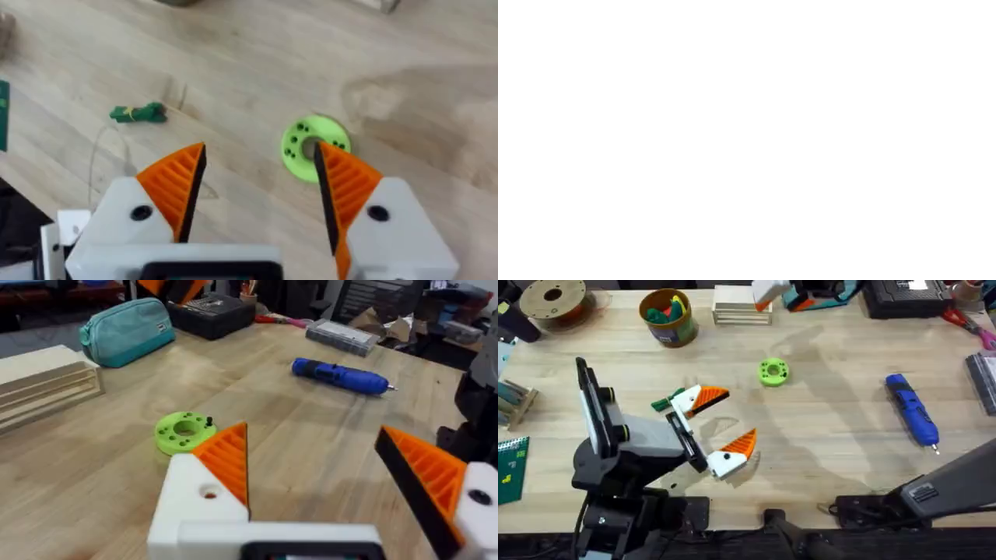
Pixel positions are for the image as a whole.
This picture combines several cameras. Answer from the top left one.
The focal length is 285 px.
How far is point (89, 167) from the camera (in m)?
0.549
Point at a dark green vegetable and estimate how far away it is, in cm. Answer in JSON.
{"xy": [139, 114], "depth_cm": 45.9}
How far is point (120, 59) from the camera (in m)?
0.497
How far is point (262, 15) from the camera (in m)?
0.398
